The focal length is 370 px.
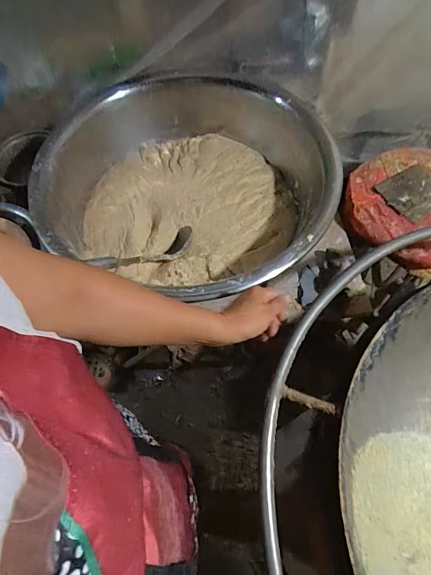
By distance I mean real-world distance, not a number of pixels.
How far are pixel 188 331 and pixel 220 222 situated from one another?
16.89 inches

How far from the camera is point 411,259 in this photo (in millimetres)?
777

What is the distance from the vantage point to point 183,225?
85.0 cm

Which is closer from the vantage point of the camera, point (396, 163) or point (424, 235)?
point (424, 235)

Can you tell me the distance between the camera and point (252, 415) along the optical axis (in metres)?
1.313

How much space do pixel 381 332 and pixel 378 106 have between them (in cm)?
73.3

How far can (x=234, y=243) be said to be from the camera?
80.3 cm

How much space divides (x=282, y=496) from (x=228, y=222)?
734 millimetres

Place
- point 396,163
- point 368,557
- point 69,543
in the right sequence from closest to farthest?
point 69,543 < point 368,557 < point 396,163

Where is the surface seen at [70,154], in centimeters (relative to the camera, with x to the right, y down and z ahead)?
(-33.0, -30.2, 84.0)

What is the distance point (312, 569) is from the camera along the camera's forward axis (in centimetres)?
89.2

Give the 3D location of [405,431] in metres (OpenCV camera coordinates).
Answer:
(0.229, 0.174, 0.446)

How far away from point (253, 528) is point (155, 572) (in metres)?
0.955

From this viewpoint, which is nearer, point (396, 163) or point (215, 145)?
point (396, 163)

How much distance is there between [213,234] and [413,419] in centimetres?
52.9

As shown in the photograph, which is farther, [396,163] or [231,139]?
[231,139]

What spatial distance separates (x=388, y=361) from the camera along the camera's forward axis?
49.2 centimetres

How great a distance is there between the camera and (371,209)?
0.811m

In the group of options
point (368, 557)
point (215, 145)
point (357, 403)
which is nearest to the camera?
point (368, 557)

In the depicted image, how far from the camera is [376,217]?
804 mm

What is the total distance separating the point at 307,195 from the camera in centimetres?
79.8

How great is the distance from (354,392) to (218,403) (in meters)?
0.930

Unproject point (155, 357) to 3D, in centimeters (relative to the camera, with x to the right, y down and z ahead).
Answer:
(-23.1, 26.9, 141.1)
